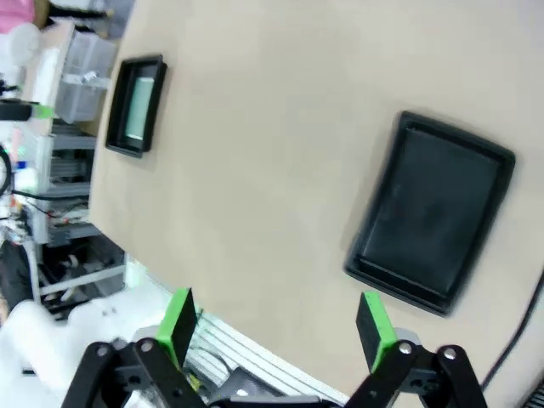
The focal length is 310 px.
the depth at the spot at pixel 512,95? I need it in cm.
24.3
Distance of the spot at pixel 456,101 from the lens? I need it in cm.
27.9
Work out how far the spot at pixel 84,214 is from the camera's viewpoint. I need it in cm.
195.1
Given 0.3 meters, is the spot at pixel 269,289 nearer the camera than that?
no
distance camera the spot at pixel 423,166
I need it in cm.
30.8
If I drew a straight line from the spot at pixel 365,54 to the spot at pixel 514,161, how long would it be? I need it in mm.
212
